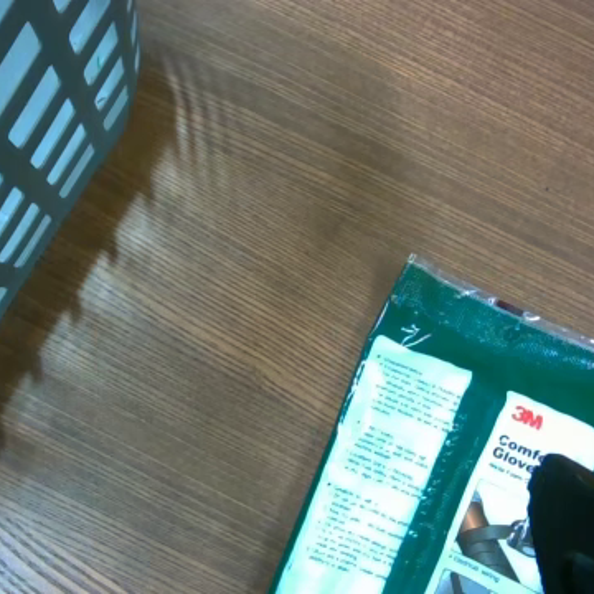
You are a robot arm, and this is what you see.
What is the distance that the fingertips are from the packet?
8.3 in

